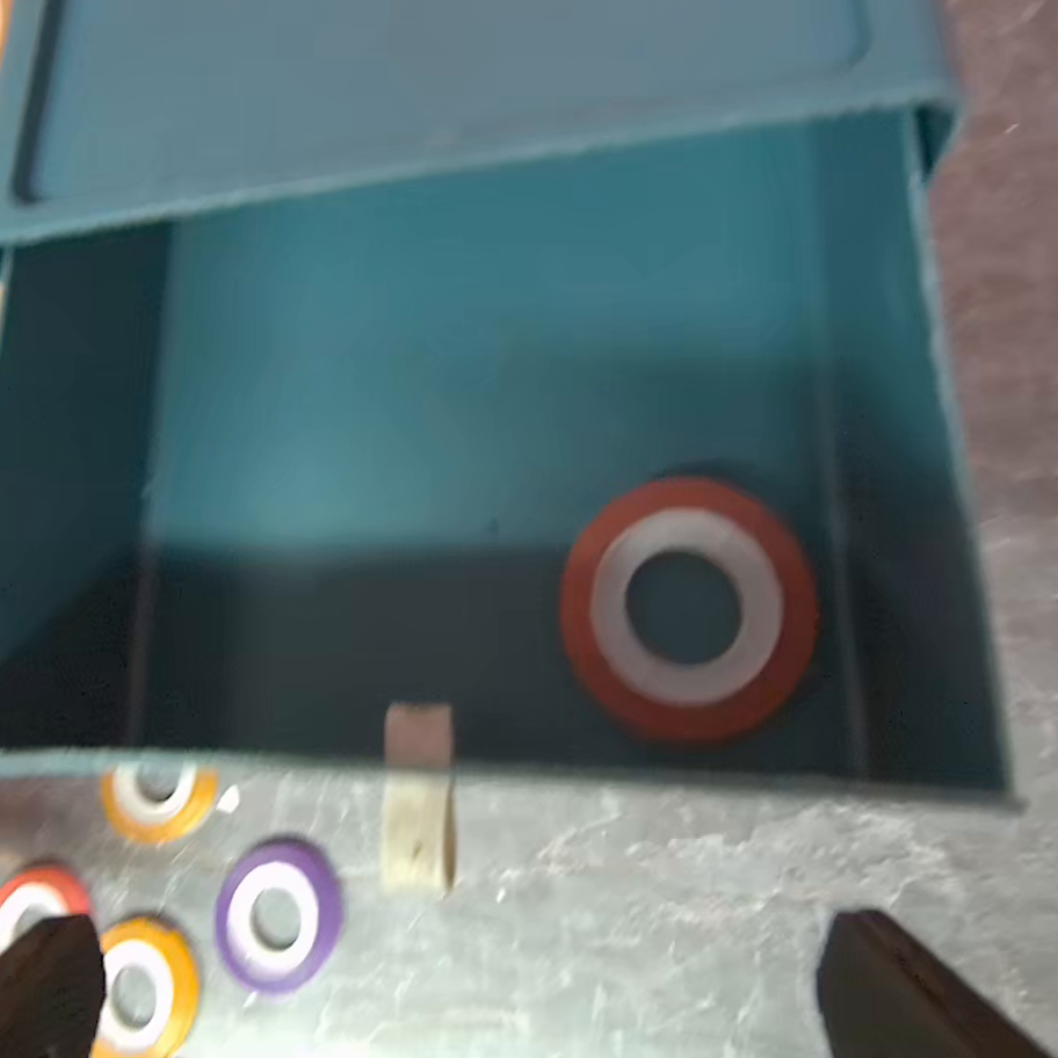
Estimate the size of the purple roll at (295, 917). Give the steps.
Real span ≈ 5.4 cm
Edge pixels: (216, 917), (342, 917)
Apparent span = 342 − 216 = 126 px
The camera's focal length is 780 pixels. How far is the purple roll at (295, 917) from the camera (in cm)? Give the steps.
Distance from the camera = focal length × real span ÷ apparent span = 780 × 5.4 ÷ 126 = 33.4 cm
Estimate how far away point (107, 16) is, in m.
0.172
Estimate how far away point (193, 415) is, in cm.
21.8
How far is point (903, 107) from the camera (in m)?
0.132
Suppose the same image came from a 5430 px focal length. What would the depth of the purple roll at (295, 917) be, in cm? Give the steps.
Distance from the camera = focal length × real span ÷ apparent span = 5430 × 5.4 ÷ 126 = 232.7 cm
